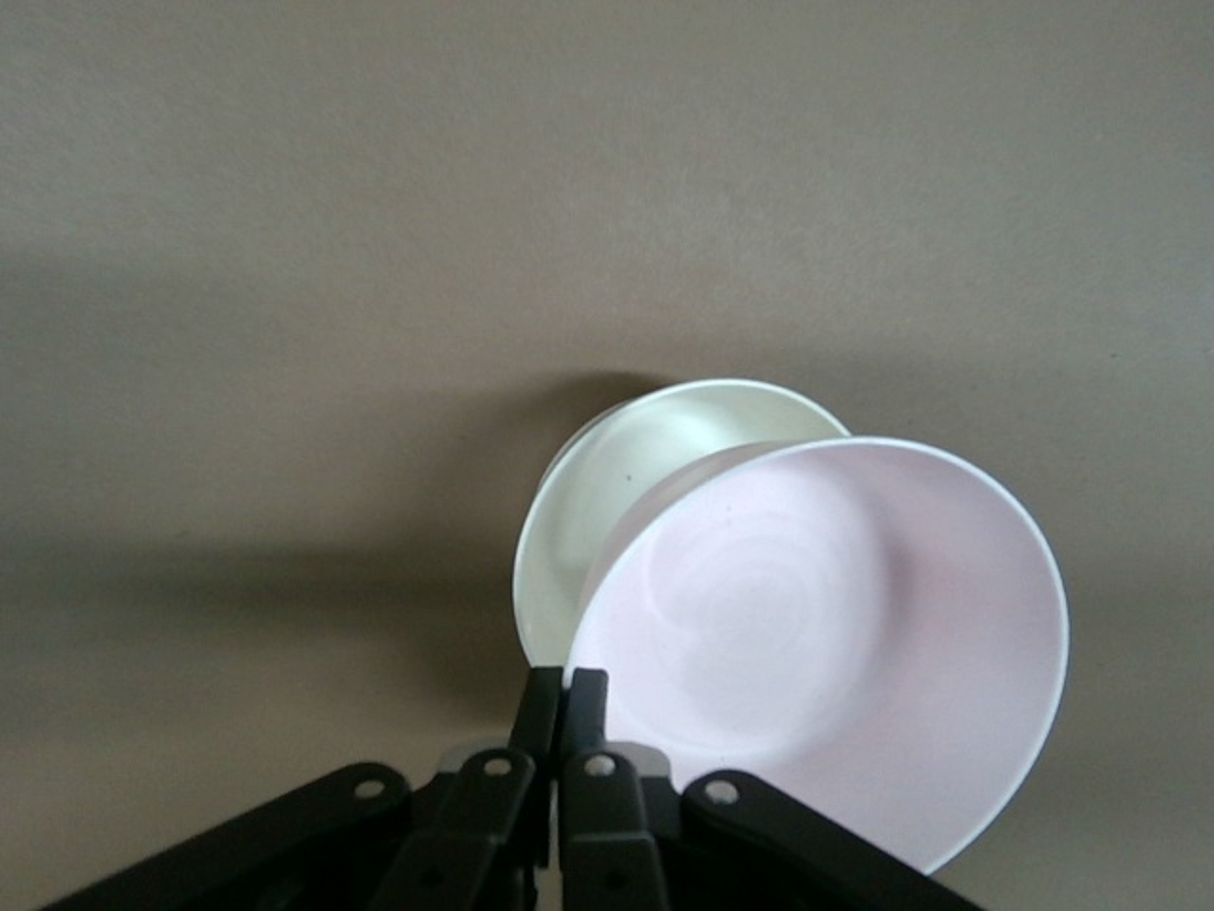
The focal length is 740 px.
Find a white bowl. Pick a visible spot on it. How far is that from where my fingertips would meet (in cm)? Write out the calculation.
Where the fingertips would meet: at (566, 741), depth ≈ 16.4 cm
White bowl: at (607, 500), depth ≈ 23.4 cm
Forward = object depth − fingertip depth = 23.4 − 16.4 = 7.0 cm
Right of the fingertips ≈ 0.9 cm
Down from the fingertips ≈ -5.1 cm
Straight-line distance = √(forward² + right² + down²) = √(7.0² + 0.9² + (-5.1)²) = 8.7 cm
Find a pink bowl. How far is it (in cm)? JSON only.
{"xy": [833, 627], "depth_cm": 21.3}
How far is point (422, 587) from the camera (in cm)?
23.5
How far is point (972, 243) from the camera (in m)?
0.255
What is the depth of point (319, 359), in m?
0.213
